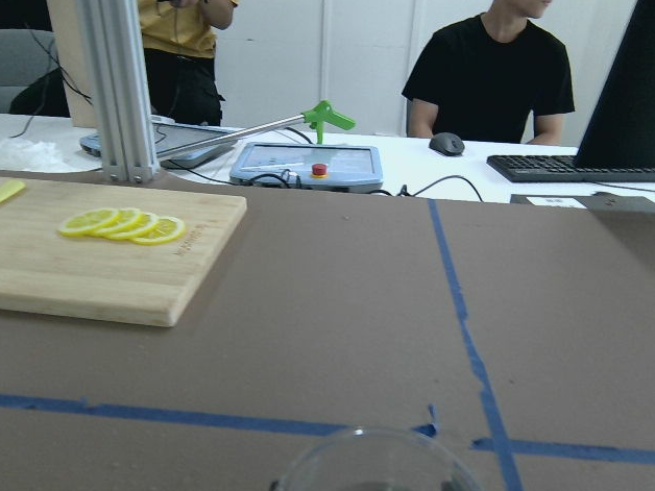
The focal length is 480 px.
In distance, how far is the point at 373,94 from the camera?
7.983 feet

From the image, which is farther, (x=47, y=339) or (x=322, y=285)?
(x=322, y=285)

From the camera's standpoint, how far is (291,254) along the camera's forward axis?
0.522 m

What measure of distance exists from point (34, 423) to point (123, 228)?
0.232m

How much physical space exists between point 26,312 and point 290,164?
67.5cm

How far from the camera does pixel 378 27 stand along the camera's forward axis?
7.511ft

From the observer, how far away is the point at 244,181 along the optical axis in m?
0.913

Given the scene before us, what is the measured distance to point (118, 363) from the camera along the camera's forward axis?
0.361 m

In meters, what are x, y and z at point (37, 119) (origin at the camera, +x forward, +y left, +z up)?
(1.349, 0.813, 0.354)

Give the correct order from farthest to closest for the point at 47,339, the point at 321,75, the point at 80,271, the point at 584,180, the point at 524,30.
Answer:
1. the point at 321,75
2. the point at 524,30
3. the point at 584,180
4. the point at 80,271
5. the point at 47,339

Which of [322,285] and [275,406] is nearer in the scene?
[275,406]

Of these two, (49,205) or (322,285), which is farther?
(49,205)

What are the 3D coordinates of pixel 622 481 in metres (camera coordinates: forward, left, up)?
(0.292, -0.180, -0.144)

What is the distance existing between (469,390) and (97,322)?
0.302 m

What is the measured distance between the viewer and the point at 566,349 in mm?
402

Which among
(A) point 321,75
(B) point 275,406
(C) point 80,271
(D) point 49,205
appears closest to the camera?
(B) point 275,406

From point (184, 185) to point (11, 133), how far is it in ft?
2.811

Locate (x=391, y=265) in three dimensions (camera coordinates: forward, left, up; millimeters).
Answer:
(514, -68, -21)

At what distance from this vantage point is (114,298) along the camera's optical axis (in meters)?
0.403

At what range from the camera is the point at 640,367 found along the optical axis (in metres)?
0.386

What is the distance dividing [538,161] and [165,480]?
1.038 m

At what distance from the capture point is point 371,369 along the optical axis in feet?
1.213

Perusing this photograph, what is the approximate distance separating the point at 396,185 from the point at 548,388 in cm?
68.4
